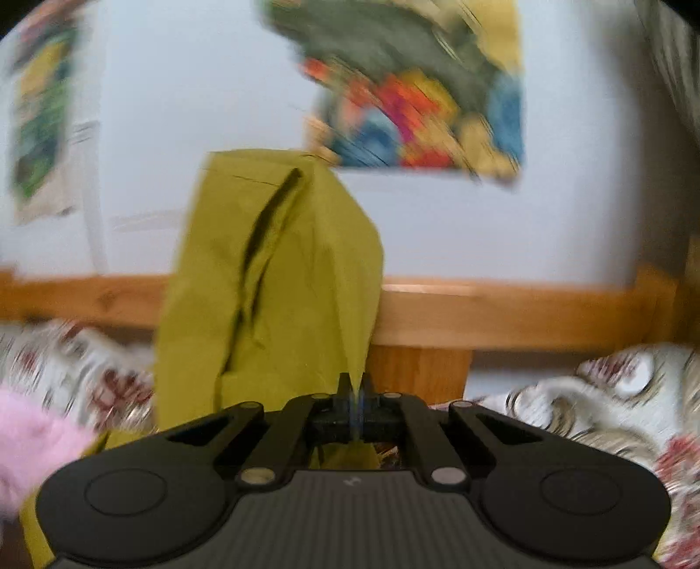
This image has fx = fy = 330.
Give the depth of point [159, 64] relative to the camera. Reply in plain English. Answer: Looking through the camera, point [159, 64] is about 9.7 inches away.
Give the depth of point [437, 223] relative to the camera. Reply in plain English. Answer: Looking through the camera, point [437, 223] is about 11.9 inches away.
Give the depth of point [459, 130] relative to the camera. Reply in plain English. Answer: Looking through the camera, point [459, 130] is about 10.6 inches away.
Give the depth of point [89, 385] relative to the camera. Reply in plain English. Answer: Looking through the camera, point [89, 385] is about 11.1 inches away.
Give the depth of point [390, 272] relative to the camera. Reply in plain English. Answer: Looking through the camera, point [390, 272] is about 12.7 inches away.
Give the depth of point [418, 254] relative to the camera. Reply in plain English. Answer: Looking through the camera, point [418, 254] is about 12.4 inches away.
